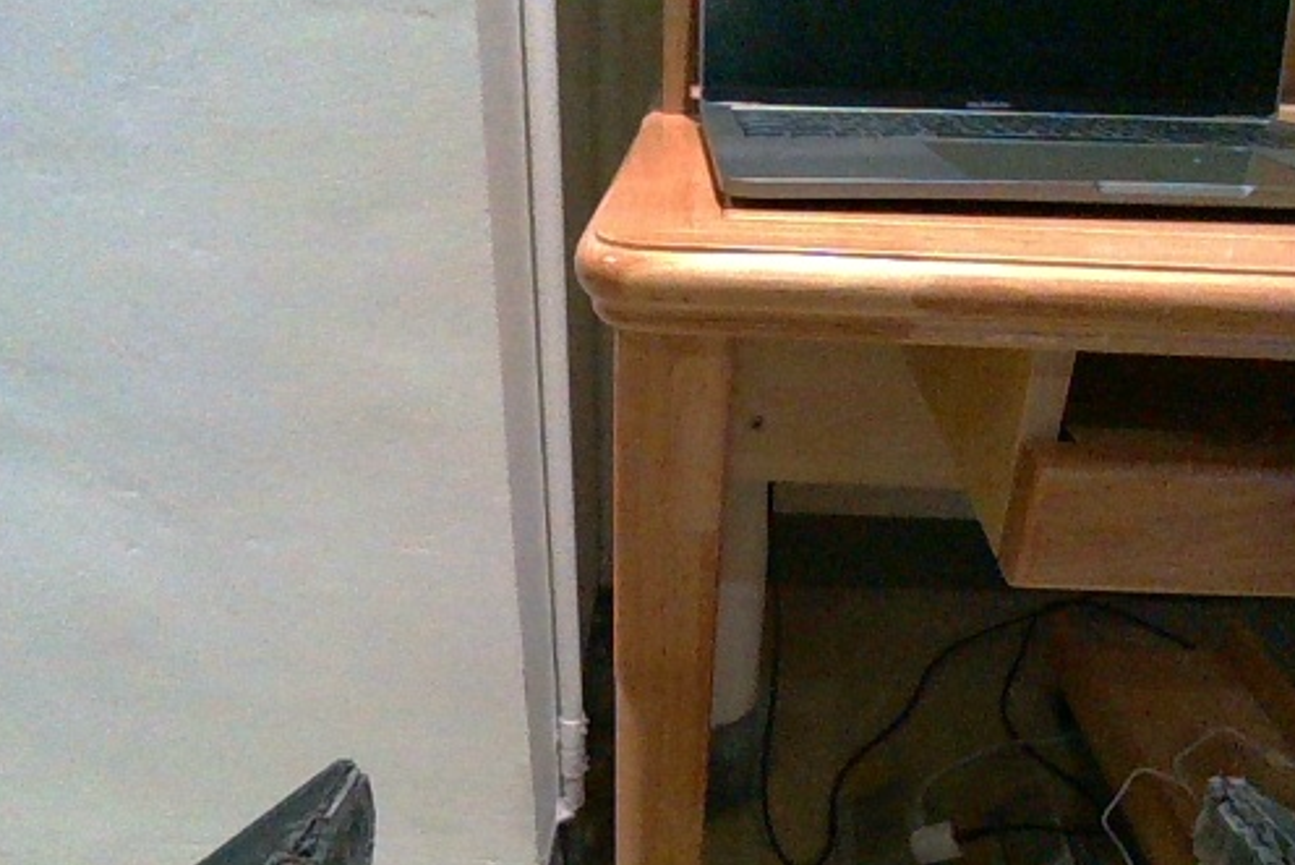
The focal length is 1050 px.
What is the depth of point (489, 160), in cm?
59.8
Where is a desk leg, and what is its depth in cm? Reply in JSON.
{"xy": [672, 377], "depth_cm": 33.3}
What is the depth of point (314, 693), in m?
0.787
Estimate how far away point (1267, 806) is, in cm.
9.3
